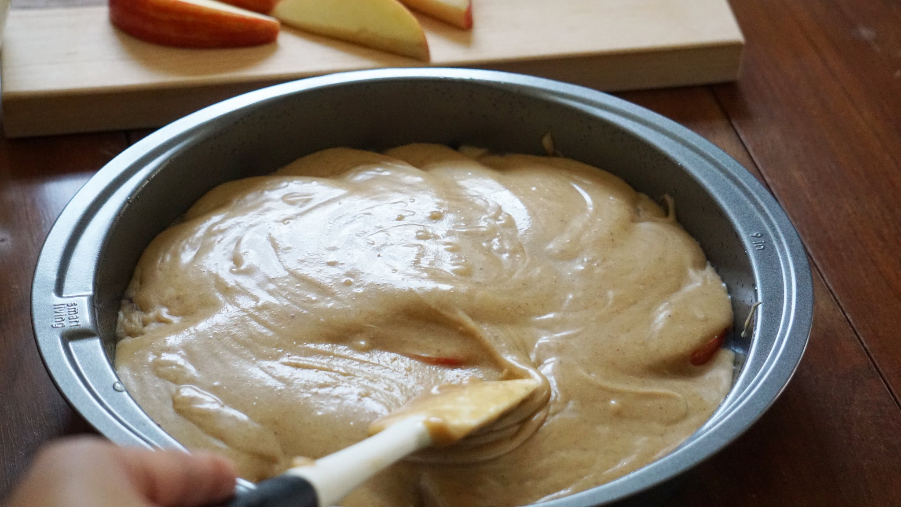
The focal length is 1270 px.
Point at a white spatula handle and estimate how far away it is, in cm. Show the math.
Location: (362, 461)
Endpoints: (313, 484), (425, 428)
Apparent size = √((425 − 313)² + (484 − 428)²) = 125 px
Real size ≈ 3.5 cm
Distance = focal length × real size ÷ apparent size = 1270 × 3.5 ÷ 125 = 35.6 cm
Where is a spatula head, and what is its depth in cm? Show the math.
Location: (459, 408)
Endpoints: (369, 429), (539, 384)
Apparent size = √((539 − 369)² + (429 − 384)²) = 176 px
Real size ≈ 5.5 cm
Distance = focal length × real size ÷ apparent size = 1270 × 5.5 ÷ 176 = 39.7 cm
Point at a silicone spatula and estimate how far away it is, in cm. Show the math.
Location: (390, 444)
Endpoints: (228, 506), (531, 379)
Apparent size = √((531 − 228)² + (506 − 379)²) = 329 px
Real size ≈ 9.7 cm
Distance = focal length × real size ÷ apparent size = 1270 × 9.7 ÷ 329 = 37.4 cm
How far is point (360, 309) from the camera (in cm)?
46.1
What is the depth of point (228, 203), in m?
0.520
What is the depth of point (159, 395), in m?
0.434
